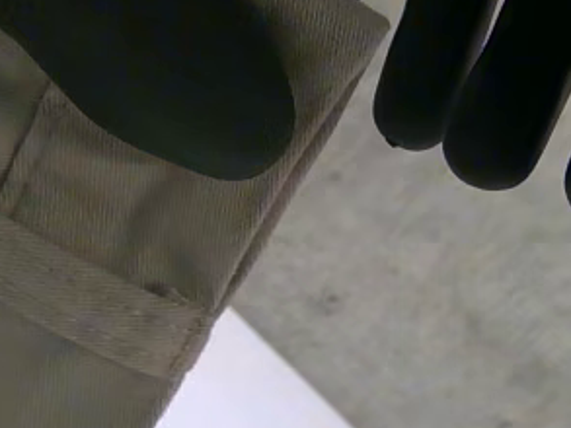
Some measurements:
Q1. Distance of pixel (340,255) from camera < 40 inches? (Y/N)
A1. Y

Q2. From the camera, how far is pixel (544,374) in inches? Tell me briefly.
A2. The camera's distance to pixel (544,374) comes out to 27.2 inches.

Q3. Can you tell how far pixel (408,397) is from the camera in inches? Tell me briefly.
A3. Pixel (408,397) appears at a camera distance of 28.8 inches.

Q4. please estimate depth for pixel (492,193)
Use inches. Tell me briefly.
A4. Along the camera's viewing axis, pixel (492,193) is 27.2 inches out.

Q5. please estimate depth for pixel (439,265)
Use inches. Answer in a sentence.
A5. Relative to the camera, pixel (439,265) sits at a depth of 28.0 inches.

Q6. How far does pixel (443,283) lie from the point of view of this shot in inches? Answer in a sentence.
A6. In this image, the depth of pixel (443,283) is roughly 28.0 inches.

